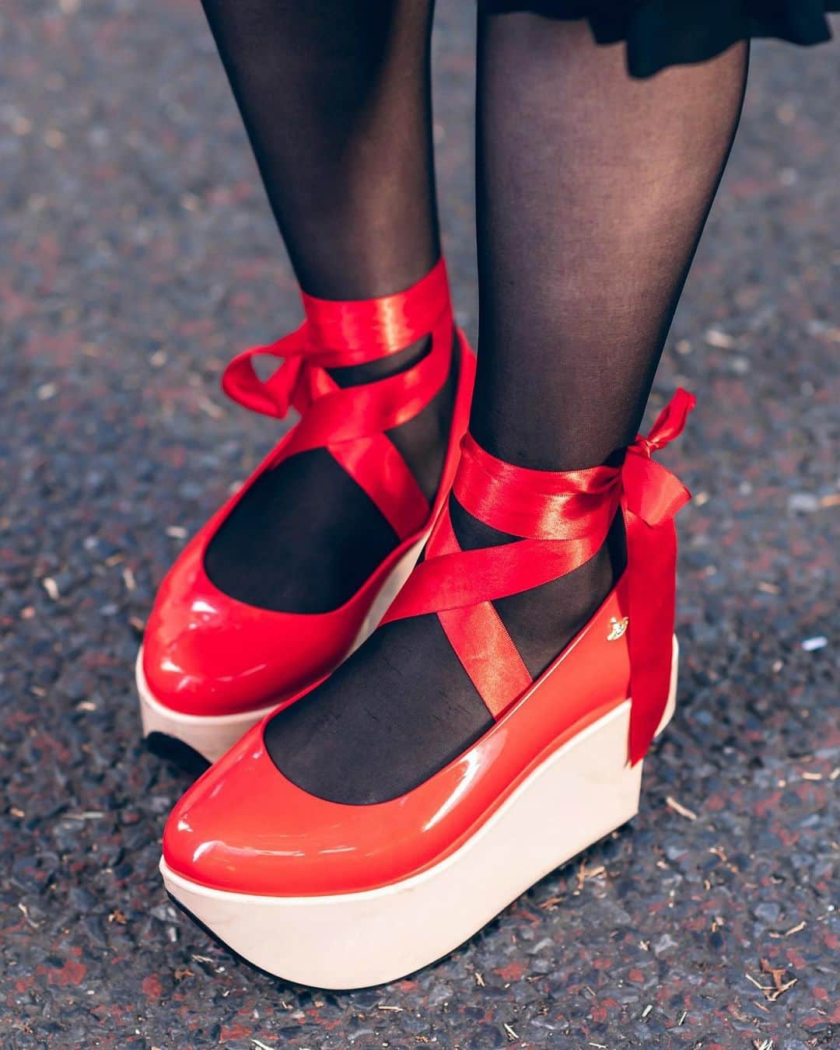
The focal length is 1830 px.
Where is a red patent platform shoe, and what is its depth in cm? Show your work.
Position in the image: (484, 794)
Edge pixels: (261, 966), (690, 395)
Size in pixels = √((690 - 261)² + (966 - 395)²) = 714 px
True size ≈ 27.5 cm
Distance from the camera = focal length · true size / size in pixels = 1830 · 27.5 / 714 = 70.5 cm
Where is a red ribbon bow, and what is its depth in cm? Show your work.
Position in the image: (278, 381)
Edge pixels: (228, 396), (309, 362)
Size in pixels = √((309 - 228)² + (396 - 362)²) = 88 px
True size ≈ 3.9 cm
Distance from the camera = focal length · true size / size in pixels = 1830 · 3.9 / 88 = 81.1 cm
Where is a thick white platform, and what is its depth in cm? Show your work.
Position in the image: (442, 887)
Edge pixels: (249, 959), (673, 711)
Size in pixels = √((673 - 249)² + (959 - 711)²) = 491 px
True size ≈ 19.2 cm
Distance from the camera = focal length · true size / size in pixels = 1830 · 19.2 / 491 = 71.6 cm
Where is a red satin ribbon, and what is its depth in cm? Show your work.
Position in the image: (566, 546)
Edge pixels: (434, 530), (673, 565)
Size in pixels = √((673 - 434)² + (565 - 530)²) = 242 px
True size ≈ 9.2 cm
Distance from the camera = focal length · true size / size in pixels = 1830 · 9.2 / 242 = 69.6 cm
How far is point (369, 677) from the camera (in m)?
0.716
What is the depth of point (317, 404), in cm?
80.1
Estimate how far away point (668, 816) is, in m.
0.800
